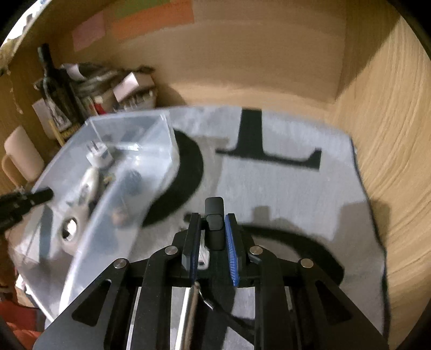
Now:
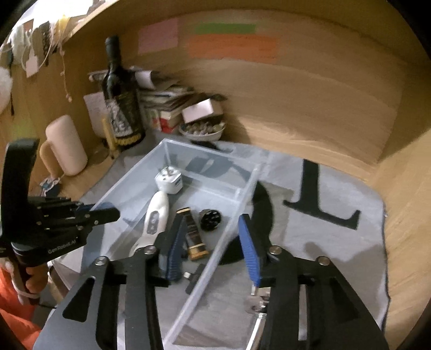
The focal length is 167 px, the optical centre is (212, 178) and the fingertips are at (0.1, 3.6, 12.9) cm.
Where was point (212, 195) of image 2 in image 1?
[138, 160]
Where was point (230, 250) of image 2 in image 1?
[154, 209]
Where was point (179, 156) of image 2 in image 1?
[107, 131]
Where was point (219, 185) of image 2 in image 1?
[144, 148]
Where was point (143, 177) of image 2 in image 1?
[75, 158]
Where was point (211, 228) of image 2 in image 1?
[135, 190]
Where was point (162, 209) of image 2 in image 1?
[91, 182]
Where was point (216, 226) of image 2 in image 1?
[141, 187]
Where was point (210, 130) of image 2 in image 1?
[139, 102]
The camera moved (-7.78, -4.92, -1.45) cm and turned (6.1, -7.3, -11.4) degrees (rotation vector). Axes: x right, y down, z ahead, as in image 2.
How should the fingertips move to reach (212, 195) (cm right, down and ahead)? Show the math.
Same point in image 1: (138, 160)
Lens distortion: too large to triangulate
Depth by eye ≈ 27.5 cm
Right of the camera = (x - centre x) * depth / focal length = (212 - 212) * 27.5 / 167 = 0.0 cm
Down from the camera = (y - centre y) * depth / focal length = (195 - 178) * 27.5 / 167 = 2.8 cm
Offset = (right, down, depth) - fingertips = (0.0, 2.8, 27.5) - (0.1, 3.6, 12.9) = (-0.1, -0.8, 14.6) cm
Is that point where the fingertips would close? no
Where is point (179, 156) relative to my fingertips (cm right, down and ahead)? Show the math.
Same point in image 1: (107, 131)
Lens distortion: too large to triangulate
Depth by eye ≈ 27.2 cm
Right of the camera = (x - centre x) * depth / focal length = (179 - 212) * 27.2 / 167 = -5.4 cm
Down from the camera = (y - centre y) * depth / focal length = (156 - 178) * 27.2 / 167 = -3.6 cm
Offset = (right, down, depth) - fingertips = (-5.4, -3.6, 27.2) - (0.1, 3.6, 12.9) = (-5.5, -7.2, 14.3) cm
Is that point where the fingertips would close? no
